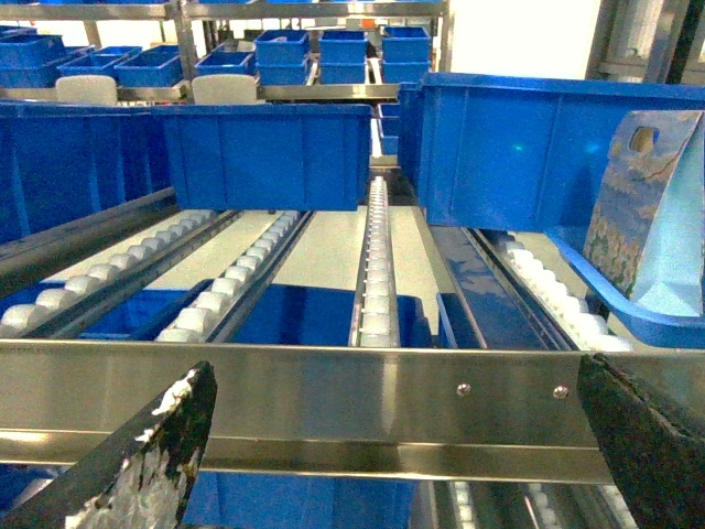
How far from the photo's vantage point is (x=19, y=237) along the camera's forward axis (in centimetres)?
50.4

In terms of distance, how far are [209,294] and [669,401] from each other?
0.380 meters

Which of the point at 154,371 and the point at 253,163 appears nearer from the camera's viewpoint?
the point at 154,371

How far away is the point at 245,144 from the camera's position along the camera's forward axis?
720 mm

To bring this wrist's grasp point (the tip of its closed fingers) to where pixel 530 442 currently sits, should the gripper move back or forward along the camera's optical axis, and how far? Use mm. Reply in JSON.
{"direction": "forward", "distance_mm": 173}

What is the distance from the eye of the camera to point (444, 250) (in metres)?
0.494

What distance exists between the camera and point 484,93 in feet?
1.588

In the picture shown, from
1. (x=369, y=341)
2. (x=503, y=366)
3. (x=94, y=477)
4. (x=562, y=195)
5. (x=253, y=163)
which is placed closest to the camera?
(x=94, y=477)

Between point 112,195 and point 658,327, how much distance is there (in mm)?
710

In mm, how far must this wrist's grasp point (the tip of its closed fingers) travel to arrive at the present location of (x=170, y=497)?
52

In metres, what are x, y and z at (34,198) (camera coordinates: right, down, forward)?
(-0.390, -0.087, 0.523)

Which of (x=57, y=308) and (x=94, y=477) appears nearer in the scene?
(x=94, y=477)

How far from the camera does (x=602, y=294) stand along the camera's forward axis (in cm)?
33.2

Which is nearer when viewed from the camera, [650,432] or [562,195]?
[650,432]

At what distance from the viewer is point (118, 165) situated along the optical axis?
0.676 metres

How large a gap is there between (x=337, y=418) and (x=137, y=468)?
0.218 metres

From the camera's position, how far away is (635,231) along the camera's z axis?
350 mm

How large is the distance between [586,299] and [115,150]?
0.668 m

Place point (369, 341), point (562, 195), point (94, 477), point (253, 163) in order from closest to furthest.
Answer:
1. point (94, 477)
2. point (369, 341)
3. point (562, 195)
4. point (253, 163)

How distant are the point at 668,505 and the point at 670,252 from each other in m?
0.316

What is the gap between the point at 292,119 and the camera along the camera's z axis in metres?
0.700

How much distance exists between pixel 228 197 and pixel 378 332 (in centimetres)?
50.3

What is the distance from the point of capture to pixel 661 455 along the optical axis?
0.257ft

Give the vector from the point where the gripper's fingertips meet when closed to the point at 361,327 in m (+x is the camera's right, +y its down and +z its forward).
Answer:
(-0.010, 0.023, 0.262)

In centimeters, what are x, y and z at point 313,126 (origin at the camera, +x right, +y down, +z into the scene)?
(-8.0, -23.2, 70.5)

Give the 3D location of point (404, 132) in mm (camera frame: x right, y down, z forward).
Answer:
(84, -285, 907)

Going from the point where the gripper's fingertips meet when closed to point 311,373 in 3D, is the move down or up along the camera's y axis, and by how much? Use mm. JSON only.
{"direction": "down", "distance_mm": 39}
